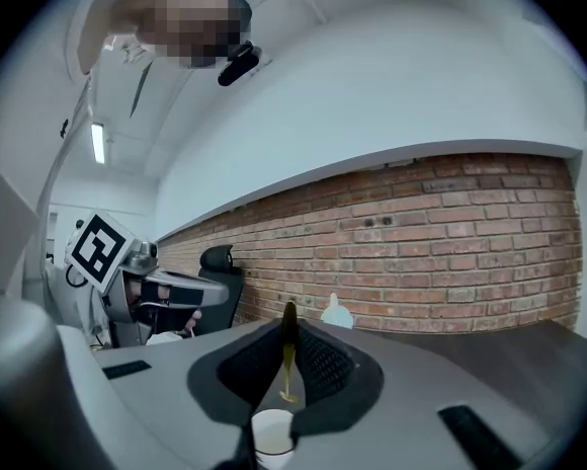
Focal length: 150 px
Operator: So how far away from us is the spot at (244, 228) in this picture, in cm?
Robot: It's 103.1cm away.
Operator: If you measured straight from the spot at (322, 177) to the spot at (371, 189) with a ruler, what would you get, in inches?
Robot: About 8.8in apart.
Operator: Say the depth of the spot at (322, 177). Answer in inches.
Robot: Approximately 26.3in.
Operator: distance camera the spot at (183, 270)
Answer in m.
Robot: I'd say 1.714m.
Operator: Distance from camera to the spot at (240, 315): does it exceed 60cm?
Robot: yes
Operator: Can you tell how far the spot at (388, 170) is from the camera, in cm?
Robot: Around 55.5cm.
